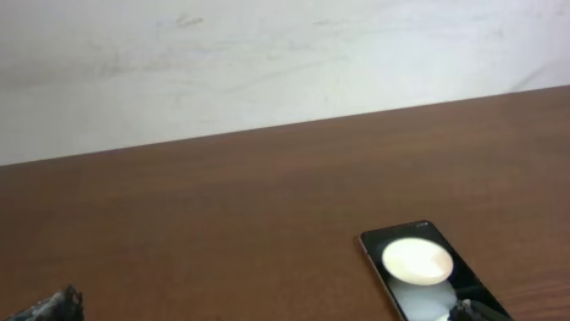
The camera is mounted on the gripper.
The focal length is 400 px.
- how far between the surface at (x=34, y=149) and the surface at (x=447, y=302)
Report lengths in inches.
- roughly 23.4 inches
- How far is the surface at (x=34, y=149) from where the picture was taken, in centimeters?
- roughly 58.7 centimeters
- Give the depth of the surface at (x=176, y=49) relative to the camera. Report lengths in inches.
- roughly 21.8 inches
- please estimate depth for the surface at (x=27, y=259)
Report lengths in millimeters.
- roughly 388 millimeters
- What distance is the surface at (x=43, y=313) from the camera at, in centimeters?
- roughly 7.8 centimeters
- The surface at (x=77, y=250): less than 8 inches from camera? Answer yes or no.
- no
